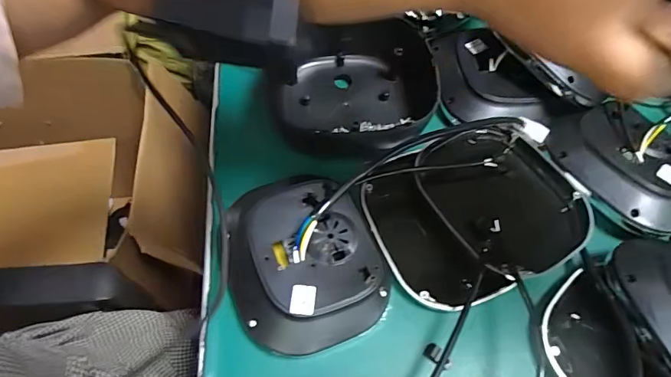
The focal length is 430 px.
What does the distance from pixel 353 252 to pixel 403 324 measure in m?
0.068

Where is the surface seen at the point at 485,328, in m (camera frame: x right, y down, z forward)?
(0.114, 0.106, 0.329)

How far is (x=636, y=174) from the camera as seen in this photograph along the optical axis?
1.206ft

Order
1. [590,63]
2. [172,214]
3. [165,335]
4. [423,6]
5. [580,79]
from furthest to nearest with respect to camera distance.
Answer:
[172,214]
[165,335]
[580,79]
[423,6]
[590,63]

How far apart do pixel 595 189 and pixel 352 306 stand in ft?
0.779

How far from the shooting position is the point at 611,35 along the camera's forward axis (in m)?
0.167

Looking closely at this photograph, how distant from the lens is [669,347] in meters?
0.278

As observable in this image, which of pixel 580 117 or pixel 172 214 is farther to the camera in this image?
pixel 172 214

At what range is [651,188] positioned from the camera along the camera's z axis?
1.173ft

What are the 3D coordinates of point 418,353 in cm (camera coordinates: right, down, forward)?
(6.2, 12.3, 32.2)

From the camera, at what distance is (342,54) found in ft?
1.462

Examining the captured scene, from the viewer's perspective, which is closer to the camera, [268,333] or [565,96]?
[268,333]

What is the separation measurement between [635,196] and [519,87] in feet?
0.458

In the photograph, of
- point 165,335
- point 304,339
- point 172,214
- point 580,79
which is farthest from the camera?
point 172,214

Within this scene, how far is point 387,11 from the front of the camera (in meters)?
0.207

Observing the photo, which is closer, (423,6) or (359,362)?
(423,6)

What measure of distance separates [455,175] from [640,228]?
152 millimetres

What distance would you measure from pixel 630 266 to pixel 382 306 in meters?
0.183

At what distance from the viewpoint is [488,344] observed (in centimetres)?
32.7

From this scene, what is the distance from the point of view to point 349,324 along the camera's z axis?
12.07 inches

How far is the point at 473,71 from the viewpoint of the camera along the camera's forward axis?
428 millimetres

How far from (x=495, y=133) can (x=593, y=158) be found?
0.285 ft

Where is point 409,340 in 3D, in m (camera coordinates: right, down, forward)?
(0.056, 0.115, 0.326)
